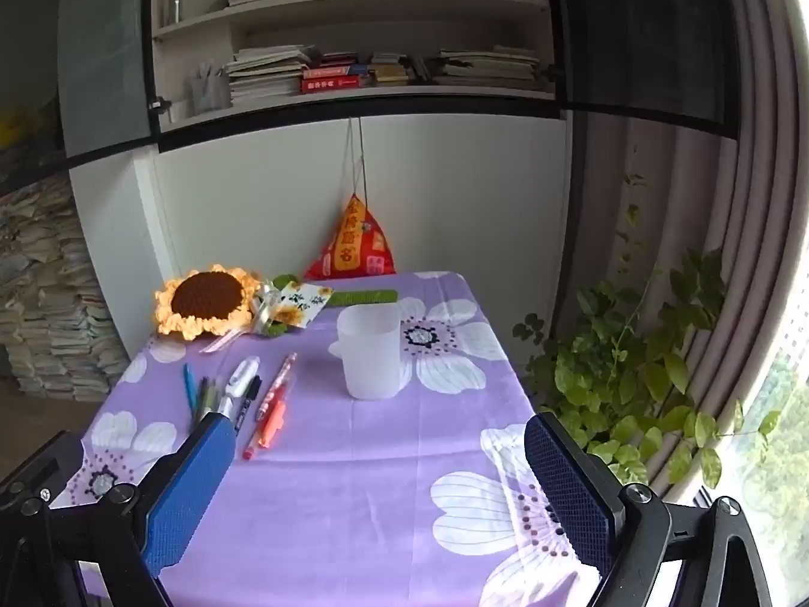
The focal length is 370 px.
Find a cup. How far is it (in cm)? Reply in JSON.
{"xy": [375, 362], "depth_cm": 40.1}
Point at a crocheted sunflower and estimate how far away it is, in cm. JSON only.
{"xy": [205, 302], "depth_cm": 55.3}
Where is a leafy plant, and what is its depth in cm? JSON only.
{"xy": [612, 383], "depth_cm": 58.5}
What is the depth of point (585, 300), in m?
0.58
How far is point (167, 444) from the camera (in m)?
0.37
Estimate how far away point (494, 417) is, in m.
0.39
